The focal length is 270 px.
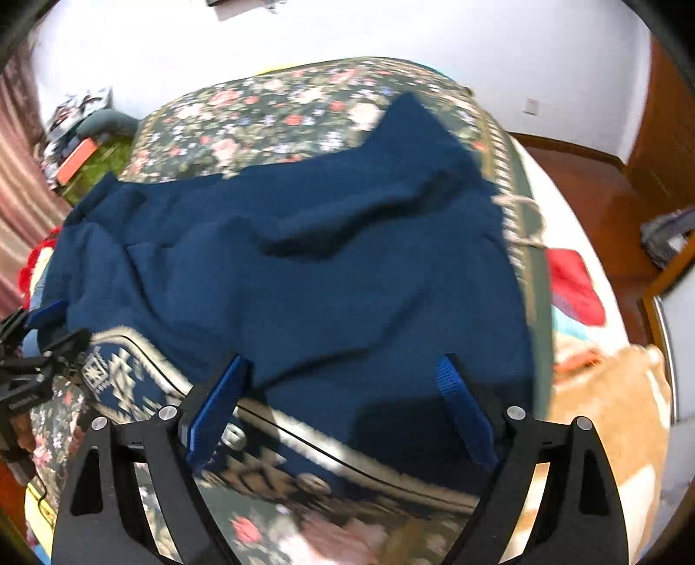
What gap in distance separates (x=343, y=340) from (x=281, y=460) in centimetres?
6.0

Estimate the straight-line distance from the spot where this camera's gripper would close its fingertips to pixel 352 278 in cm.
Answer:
4.1

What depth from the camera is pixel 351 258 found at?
13.5cm

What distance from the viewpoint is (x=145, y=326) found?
123mm

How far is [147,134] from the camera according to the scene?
0.385 metres

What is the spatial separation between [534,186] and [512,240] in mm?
126

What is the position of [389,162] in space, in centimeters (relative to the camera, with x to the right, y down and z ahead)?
(2.9, -7.4, 14.4)

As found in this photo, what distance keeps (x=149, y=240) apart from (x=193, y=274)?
0.297 ft

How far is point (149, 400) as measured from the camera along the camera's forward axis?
0.108 metres

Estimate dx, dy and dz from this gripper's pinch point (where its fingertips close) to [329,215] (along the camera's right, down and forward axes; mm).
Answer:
(-6, -74, 9)

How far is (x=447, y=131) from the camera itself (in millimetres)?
137

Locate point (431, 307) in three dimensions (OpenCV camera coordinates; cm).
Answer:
(4.2, 0.9, 11.7)

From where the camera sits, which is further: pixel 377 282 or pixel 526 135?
pixel 526 135

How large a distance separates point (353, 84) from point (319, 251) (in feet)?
1.074

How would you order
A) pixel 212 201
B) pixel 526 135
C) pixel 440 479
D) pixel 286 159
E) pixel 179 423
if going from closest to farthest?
pixel 179 423, pixel 440 479, pixel 212 201, pixel 286 159, pixel 526 135

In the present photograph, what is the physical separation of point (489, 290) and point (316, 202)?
105 mm

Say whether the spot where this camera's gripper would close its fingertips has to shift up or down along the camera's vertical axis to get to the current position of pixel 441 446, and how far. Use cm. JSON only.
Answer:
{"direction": "down", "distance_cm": 2.8}

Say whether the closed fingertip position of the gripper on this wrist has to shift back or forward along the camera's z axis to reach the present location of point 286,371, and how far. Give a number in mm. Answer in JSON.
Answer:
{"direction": "back", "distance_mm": 20}

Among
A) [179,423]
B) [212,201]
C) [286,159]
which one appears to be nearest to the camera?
[179,423]

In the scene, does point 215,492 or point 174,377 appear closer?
point 174,377

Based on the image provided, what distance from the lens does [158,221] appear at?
0.187 m

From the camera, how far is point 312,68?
1.432 ft

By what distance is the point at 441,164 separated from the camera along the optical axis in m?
0.133

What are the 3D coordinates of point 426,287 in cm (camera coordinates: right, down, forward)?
(4.1, 0.0, 12.1)

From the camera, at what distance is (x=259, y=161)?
0.328m

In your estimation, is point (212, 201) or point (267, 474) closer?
point (267, 474)

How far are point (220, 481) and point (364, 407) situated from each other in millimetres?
82
